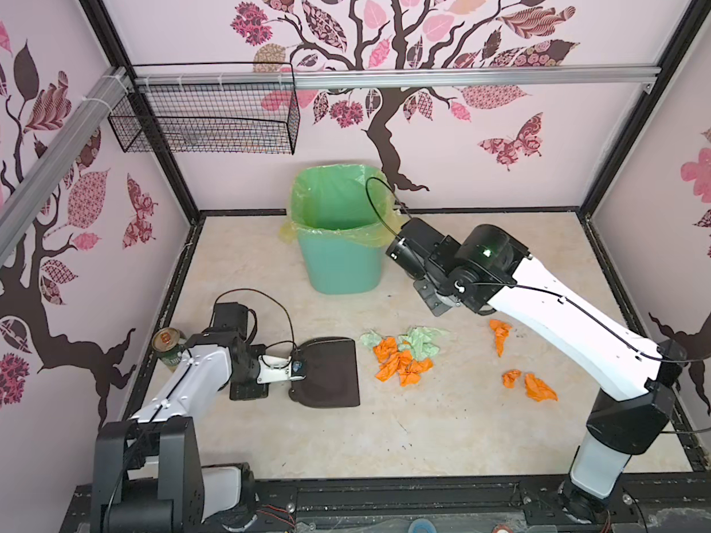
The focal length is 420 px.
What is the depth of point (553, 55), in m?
0.93
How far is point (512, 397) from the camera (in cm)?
88.8
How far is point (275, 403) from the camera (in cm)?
88.6
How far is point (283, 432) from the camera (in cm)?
85.3
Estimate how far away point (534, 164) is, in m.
1.17
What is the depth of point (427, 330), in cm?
97.8
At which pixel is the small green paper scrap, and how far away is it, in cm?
(373, 337), 95.6 cm
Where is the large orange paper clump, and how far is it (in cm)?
(397, 362), 92.1 cm
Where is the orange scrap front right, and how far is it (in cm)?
(535, 387), 87.9 cm
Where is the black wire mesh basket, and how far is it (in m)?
(256, 116), 0.809 m
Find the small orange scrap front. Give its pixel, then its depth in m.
(509, 379), 0.897 m
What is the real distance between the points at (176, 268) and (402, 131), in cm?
73.2
